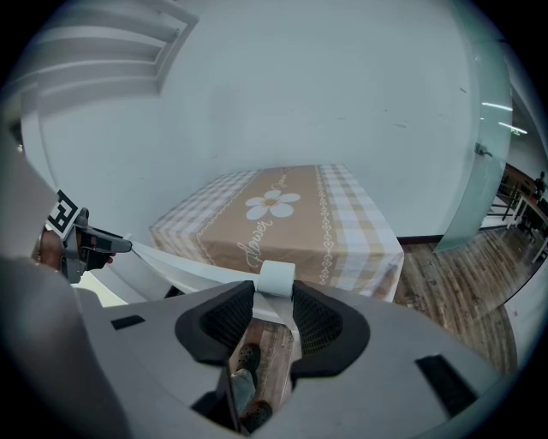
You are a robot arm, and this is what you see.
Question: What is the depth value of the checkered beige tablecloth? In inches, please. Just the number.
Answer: 11.4

